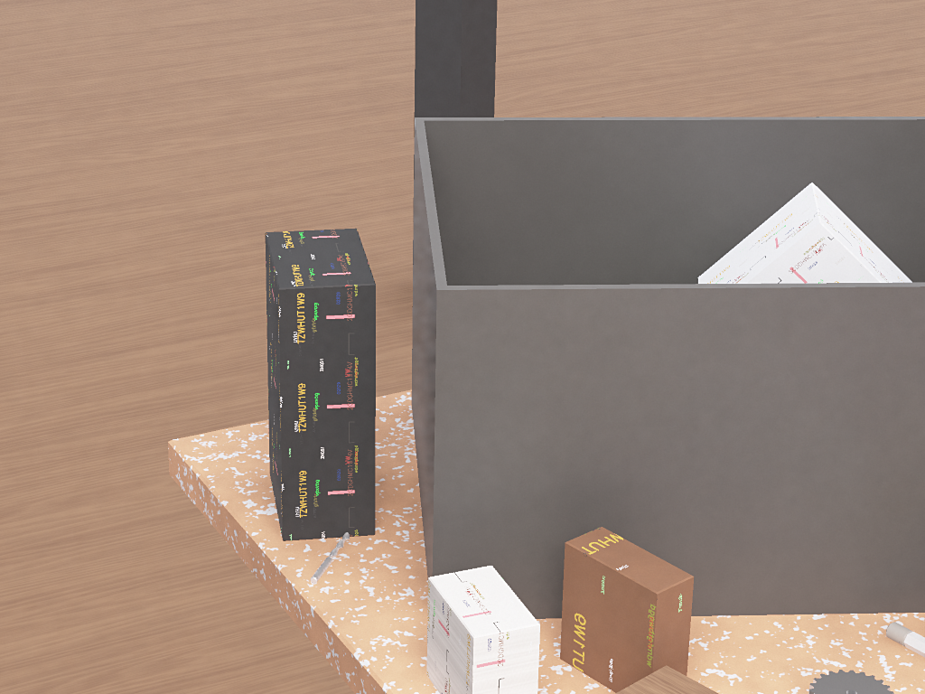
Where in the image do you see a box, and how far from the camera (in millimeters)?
(480, 635), 1241 millimeters

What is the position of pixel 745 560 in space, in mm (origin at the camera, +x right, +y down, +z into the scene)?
(173, 130, 1377)

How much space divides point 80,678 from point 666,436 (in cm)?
144.4

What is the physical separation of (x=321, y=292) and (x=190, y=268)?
7.779 feet

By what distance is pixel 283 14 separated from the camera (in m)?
5.073

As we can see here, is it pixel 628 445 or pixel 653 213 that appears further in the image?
pixel 653 213

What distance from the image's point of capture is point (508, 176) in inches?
62.07

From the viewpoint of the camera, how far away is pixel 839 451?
4.427 feet

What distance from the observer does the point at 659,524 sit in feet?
4.471

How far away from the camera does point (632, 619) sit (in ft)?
4.207

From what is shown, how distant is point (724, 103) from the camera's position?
456.7 centimetres

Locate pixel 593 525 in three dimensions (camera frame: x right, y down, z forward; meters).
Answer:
(0.079, 0.107, 1.360)

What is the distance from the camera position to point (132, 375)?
3.364m

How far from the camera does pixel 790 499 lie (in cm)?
136.1

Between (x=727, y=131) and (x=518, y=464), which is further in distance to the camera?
(x=727, y=131)

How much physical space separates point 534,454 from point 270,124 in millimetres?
3130

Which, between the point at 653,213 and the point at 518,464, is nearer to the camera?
the point at 518,464

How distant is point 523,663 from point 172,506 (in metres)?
1.792
